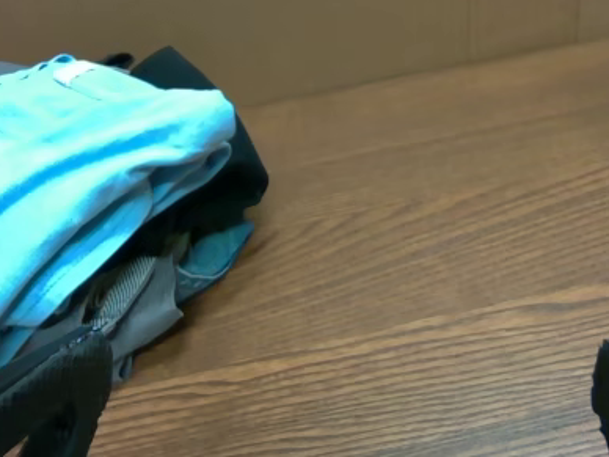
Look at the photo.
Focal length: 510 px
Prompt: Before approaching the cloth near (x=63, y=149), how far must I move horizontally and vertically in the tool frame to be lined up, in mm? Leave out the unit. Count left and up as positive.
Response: [150, -31]

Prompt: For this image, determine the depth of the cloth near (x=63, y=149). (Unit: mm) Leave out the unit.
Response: 261

